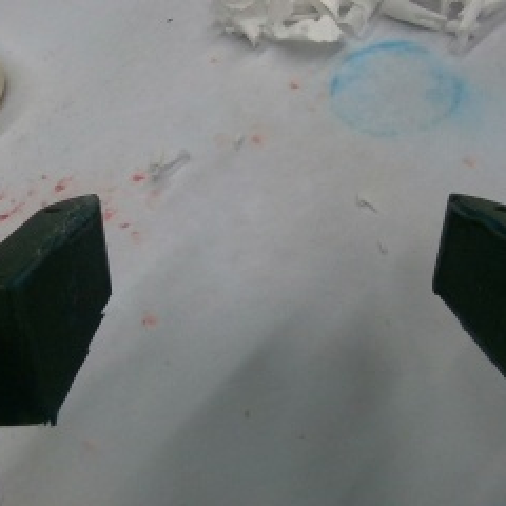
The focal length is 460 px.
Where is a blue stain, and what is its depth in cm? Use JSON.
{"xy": [395, 91], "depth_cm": 16.2}
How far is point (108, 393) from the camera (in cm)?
12.8
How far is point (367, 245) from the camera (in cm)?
13.4
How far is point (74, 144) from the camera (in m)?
0.186
